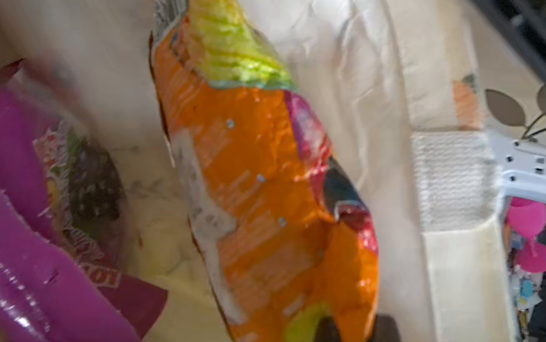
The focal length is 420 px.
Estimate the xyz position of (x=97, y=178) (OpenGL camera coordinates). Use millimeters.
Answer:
(-99, -1, -274)

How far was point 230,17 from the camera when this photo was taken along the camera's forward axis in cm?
10.4

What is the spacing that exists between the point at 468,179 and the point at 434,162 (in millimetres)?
15

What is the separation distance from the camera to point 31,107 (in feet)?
0.668

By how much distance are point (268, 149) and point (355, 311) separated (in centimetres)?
3.8

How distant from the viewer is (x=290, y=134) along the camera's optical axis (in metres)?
0.100

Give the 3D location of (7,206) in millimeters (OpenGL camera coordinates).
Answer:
(-92, -9, -177)

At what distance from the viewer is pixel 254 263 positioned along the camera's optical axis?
105 mm

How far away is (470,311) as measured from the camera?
16.9 centimetres

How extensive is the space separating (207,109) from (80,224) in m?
0.165

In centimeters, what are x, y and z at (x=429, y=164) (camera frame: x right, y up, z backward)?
(6.5, 0.2, -16.6)

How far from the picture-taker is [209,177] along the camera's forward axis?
0.109 meters

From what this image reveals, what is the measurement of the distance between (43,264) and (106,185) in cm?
10.2

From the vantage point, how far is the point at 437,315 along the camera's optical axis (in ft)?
0.577

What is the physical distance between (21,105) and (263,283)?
0.146 meters

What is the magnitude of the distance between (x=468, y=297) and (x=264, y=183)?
0.116 meters

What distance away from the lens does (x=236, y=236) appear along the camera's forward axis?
0.106 meters

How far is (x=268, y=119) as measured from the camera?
10.0 cm
